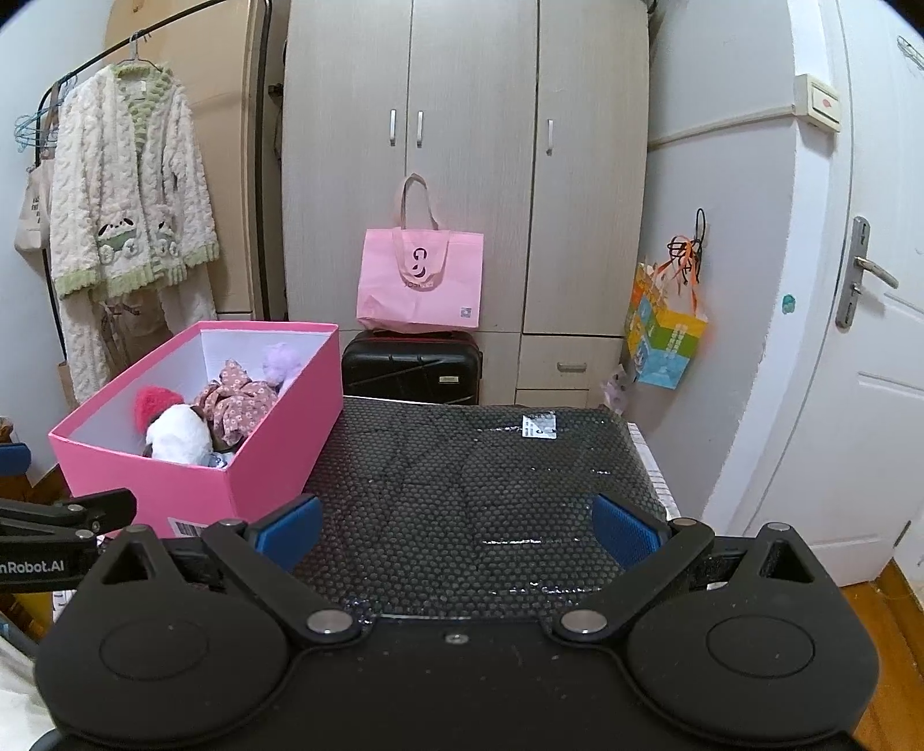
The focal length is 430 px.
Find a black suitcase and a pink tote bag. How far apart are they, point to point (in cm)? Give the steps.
Black suitcase: at (438, 368), depth ~ 107.5 cm
Pink tote bag: at (418, 277), depth ~ 107.7 cm
Offset across the image ~ 24.2 cm
Depth offset = 107.7 - 107.5 = 0.2 cm
Straight-line distance = sqrt(offset across the image**2 + depth offset**2) = sqrt(24.2**2 + 0.2**2) = 24.2 cm
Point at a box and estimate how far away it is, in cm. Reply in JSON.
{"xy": [171, 494], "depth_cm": 25.1}
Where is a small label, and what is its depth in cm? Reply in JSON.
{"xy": [537, 426], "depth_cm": 50.7}
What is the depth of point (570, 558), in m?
0.34
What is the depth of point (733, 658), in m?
0.04
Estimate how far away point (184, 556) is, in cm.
7.4
